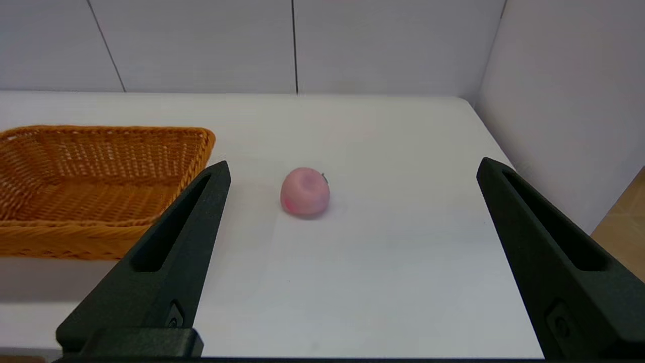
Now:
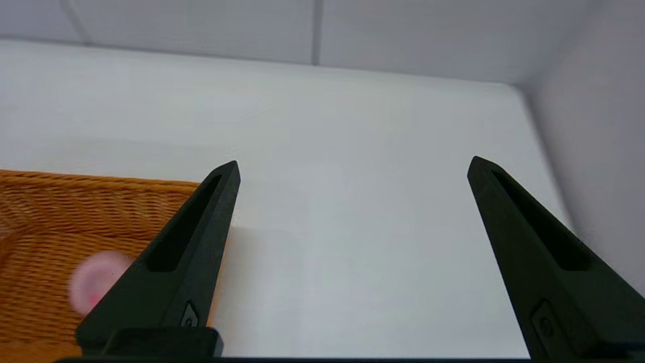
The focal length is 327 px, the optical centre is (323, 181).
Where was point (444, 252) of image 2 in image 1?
[411, 189]
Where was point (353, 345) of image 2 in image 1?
[321, 255]
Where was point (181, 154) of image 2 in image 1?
hidden
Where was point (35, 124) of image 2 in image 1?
hidden
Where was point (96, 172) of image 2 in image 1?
hidden
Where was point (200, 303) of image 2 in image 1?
on the gripper
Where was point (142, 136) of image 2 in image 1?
hidden
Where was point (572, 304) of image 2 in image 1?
on the gripper
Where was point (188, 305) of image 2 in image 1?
on the gripper
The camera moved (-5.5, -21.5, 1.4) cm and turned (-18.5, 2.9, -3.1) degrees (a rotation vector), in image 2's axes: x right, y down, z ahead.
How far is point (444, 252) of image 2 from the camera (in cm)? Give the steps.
Same point in image 1: (411, 189)
Lens distortion: small
Corrected for the turn = (411, 189) rotated by (18.5, -2.9, 3.1) degrees = (399, 86)
Disparity in y = 86 - 252 = -166 px
Pixels from centre = 86 - 181 = -95 px
Depth = (focal length * move down - pixels from centre * move ahead) / disparity = (327 * (-21.5) - (-95) * 1.4) / (-166) = (-7030.5 - (-133)) / (-166) = -6897.5 / (-166) = 41.6 cm
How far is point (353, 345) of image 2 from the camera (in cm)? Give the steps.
Same point in image 1: (321, 255)
Lens distortion: small
Corrected for the turn = (321, 255) rotated by (18.5, -2.9, 3.1) degrees = (303, 147)
Disparity in y = 147 - 345 = -198 px
Pixels from centre = 147 - 181 = -34 px
Depth = (focal length * move down - pixels from centre * move ahead) / disparity = (327 * (-21.5) - (-34) * 1.4) / (-198) = (-7030.5 - (-47.6)) / (-198) = -6982.9 / (-198) = 35.3 cm
